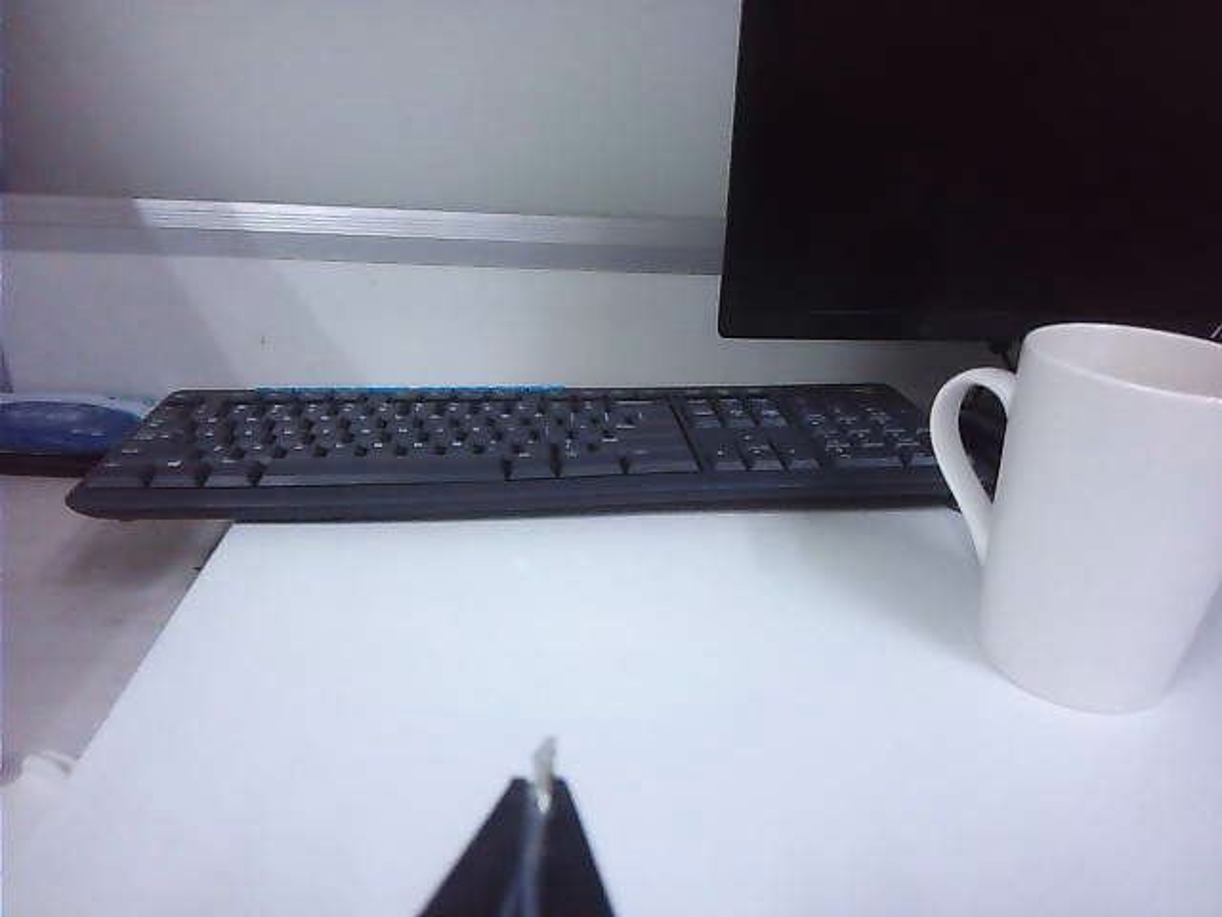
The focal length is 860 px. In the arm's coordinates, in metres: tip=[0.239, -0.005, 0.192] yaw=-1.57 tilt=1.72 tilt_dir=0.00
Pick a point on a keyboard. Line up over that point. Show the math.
Keyboard: pixel (298, 453)
Going straight down, the gripper lands: below the picture
Error right in the picture ~ -0.145 m
Error up in the picture ~ 0.314 m
Picture right, in the arm's axes = (cos(yaw), sin(yaw)) = (cos(-1.57), sin(-1.57)) = (0.001, -1.000)
Picture up, in the arm's axes = (-sin(yaw), cos(yaw)) = (1.000, 0.001)
Move = error right * picture right + error up * picture up = -0.145 * (0.001, -1.000) + 0.314 * (1.000, 0.001) = (0.314, 0.145) m
New position = tip + move = (0.239, -0.005) + (0.314, 0.145) = (0.553, 0.140) m
Distance to move = sqrt(0.314**2 + 0.145**2) = 0.346 m
Lined up before moving (within 0.02 m)? 0.346 >= 0.02, so no
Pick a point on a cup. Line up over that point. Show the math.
Cup: pixel (1096, 535)
Going straight down, the gripper lands: below the picture
Error right in the picture ~ 0.165 m
Error up in the picture ~ 0.183 m
Picture right, in the arm's axes = (cos(yaw), sin(yaw)) = (cos(-1.57), sin(-1.57)) = (0.001, -1.000)
Picture up, in the arm's axes = (-sin(yaw), cos(yaw)) = (1.000, 0.001)
Move = error right * picture right + error up * picture up = 0.165 * (0.001, -1.000) + 0.183 * (1.000, 0.001) = (0.183, -0.165) m
New position = tip + move = (0.239, -0.005) + (0.183, -0.165) = (0.422, -0.170) m
Distance to move = sqrt(0.183**2 + (-0.165)**2) = 0.246 m
Lined up before moving (within 0.02 m)? 0.246 >= 0.02, so no
